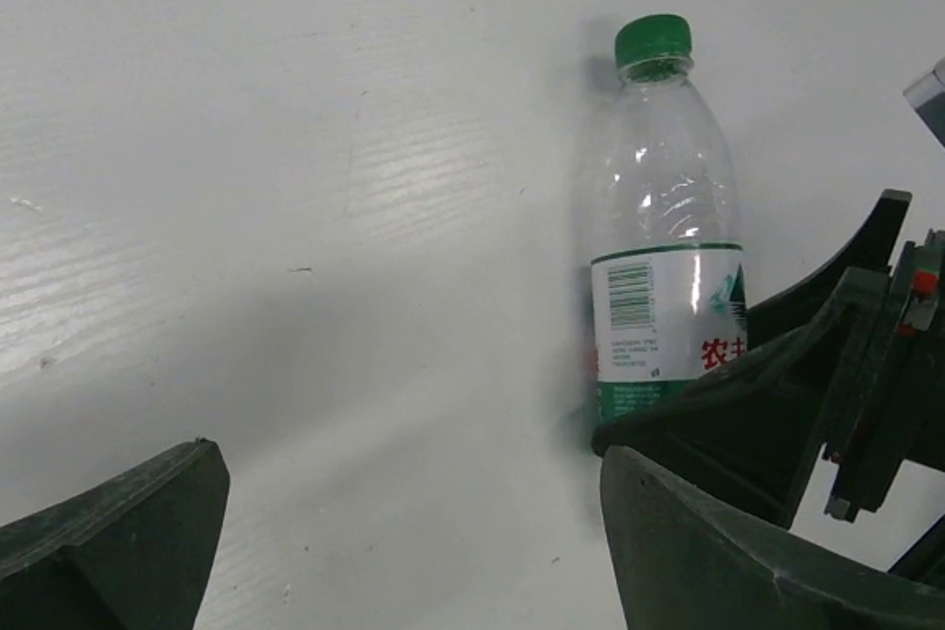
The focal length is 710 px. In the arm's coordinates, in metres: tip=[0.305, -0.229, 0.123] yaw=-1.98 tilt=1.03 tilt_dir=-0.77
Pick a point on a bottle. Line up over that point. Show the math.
Bottle: pixel (669, 253)
Spot straight below the gripper: (259, 437)
Error right in the picture ≈ 0.154 m
Error up in the picture ≈ 0.074 m
Picture right, in the arm's axes = (cos(yaw), sin(yaw)) = (cos(-1.98), sin(-1.98)) = (-0.398, -0.917)
Picture up, in the arm's axes = (-sin(yaw), cos(yaw)) = (0.917, -0.398)
Move = error right · picture right + error up · picture up = 0.154 · (-0.398, -0.917) + 0.074 · (0.917, -0.398) = (0.007, -0.171) m
Target = tip + move = (0.305, -0.229) + (0.007, -0.171) = (0.312, -0.400) m
Length of the move = √(0.007² + (-0.171)²) = 0.171 m
Lined up before moving (within 0.02 m)? 0.171 ≥ 0.02, so no
